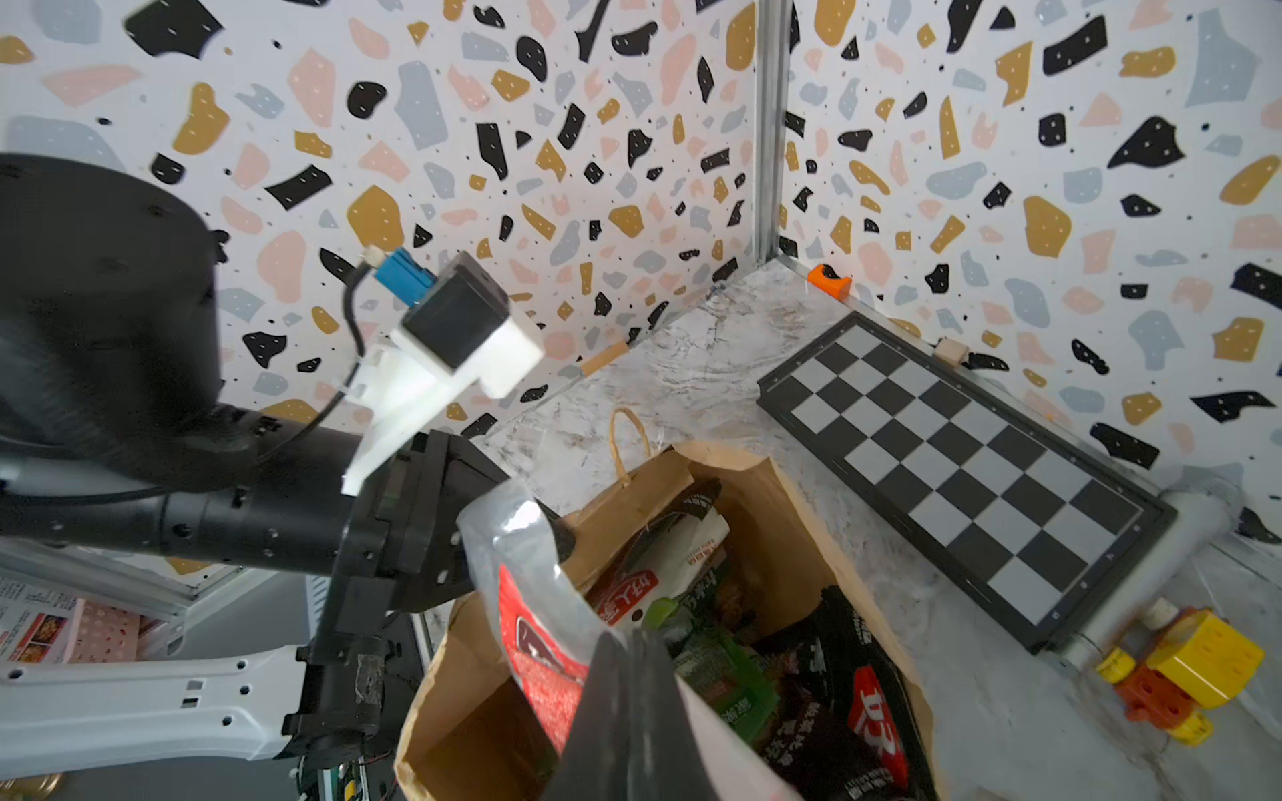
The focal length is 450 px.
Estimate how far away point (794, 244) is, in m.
0.758
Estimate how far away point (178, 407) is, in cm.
13.9
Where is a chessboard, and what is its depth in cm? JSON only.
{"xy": [1030, 521], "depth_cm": 42.5}
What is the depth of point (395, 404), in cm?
17.1
